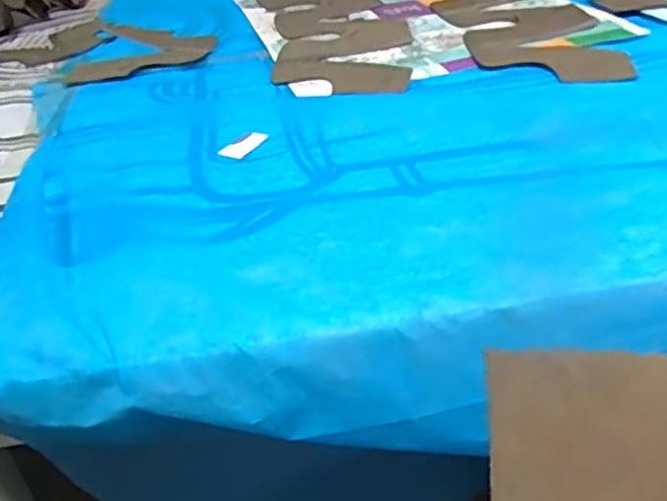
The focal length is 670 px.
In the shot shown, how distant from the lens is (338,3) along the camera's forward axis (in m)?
0.952

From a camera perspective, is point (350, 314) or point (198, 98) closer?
point (350, 314)

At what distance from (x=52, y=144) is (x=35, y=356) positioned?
31.6 cm

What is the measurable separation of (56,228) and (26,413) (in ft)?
0.534

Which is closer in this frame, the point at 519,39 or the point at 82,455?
the point at 82,455

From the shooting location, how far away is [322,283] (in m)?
0.399

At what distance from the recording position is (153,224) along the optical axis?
1.554ft

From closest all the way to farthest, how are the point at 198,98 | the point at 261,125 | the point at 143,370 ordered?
the point at 143,370 → the point at 261,125 → the point at 198,98

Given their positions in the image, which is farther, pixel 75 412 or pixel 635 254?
pixel 635 254

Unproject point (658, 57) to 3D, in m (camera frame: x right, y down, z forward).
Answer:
(0.332, -0.197, 0.685)

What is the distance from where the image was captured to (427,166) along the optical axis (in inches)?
20.75

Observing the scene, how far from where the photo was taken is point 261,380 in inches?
14.07

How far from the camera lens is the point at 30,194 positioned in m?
0.503

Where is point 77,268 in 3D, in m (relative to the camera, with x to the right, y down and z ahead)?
(-0.164, 0.012, 0.431)

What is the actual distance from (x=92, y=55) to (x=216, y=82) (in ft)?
0.687

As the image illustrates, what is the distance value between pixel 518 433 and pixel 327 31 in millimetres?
761

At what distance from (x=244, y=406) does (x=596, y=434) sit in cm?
22.8

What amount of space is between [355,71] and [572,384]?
0.593m

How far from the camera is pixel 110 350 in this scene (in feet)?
1.183

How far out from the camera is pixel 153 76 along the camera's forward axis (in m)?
0.760

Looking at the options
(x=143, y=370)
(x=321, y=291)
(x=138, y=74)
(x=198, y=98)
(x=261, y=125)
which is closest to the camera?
(x=143, y=370)

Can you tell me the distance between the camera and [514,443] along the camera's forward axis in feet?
0.548

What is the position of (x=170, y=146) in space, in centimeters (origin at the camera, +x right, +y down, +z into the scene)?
(-14.5, -9.2, 59.6)
